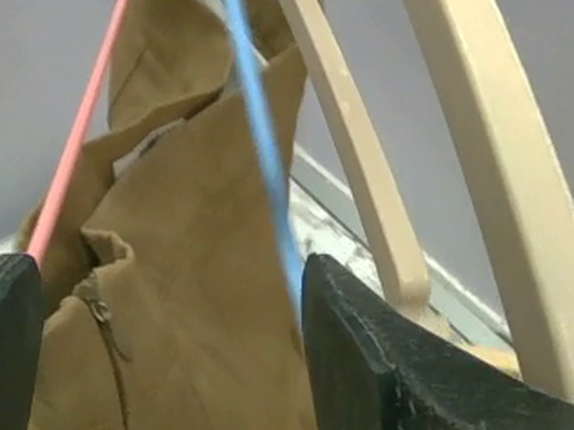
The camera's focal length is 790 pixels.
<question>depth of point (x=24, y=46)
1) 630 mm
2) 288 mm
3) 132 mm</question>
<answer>1)</answer>
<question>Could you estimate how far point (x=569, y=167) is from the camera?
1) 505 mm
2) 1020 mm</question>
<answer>1)</answer>
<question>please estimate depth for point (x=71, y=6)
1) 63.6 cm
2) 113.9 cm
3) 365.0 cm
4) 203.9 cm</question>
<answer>1)</answer>
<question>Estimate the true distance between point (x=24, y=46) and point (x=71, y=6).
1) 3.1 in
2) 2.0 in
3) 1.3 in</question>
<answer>2)</answer>
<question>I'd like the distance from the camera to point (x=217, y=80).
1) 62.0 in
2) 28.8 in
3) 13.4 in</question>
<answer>3)</answer>
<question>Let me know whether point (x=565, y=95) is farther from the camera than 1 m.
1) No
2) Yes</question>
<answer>1)</answer>
